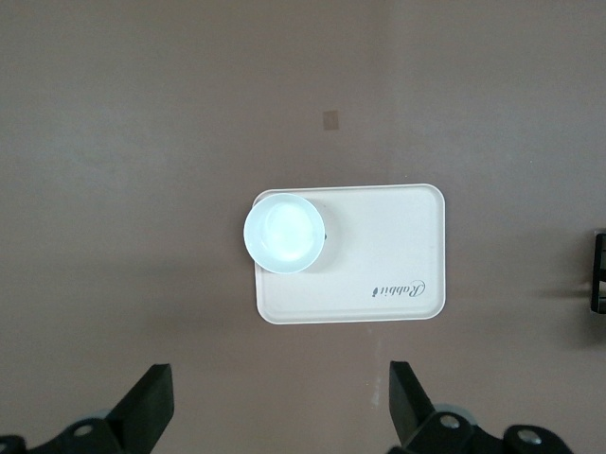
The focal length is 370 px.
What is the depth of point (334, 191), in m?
0.585
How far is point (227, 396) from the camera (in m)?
0.618
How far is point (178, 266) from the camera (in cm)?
60.1
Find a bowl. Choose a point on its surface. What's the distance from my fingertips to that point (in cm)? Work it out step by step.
Where the fingertips would meet: pixel (282, 369), depth ~ 16.4 cm
Bowl: pixel (285, 236), depth ~ 57.5 cm
Forward = object depth - fingertip depth = 57.5 - 16.4 = 41.1 cm
Right of the fingertips ~ -2.2 cm
Down from the fingertips ~ -5.3 cm
Total distance = sqrt(forward**2 + right**2 + down**2) = sqrt(41.1**2 + (-2.2)**2 + (-5.3)**2) = 41.5 cm
